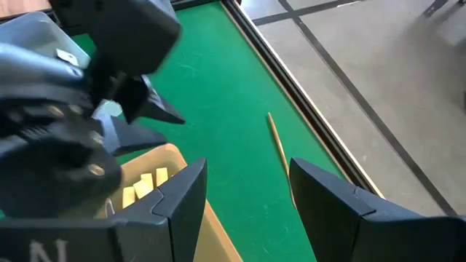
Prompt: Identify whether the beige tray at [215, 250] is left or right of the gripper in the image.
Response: Left.

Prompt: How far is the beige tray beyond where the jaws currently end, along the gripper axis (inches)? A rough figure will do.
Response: ~8 inches.

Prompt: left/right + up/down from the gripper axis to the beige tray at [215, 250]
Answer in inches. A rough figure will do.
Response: 2 inches left, 10 inches down.

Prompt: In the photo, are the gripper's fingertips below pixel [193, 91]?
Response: Yes.

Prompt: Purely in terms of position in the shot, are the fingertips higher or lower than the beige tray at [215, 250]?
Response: Higher.

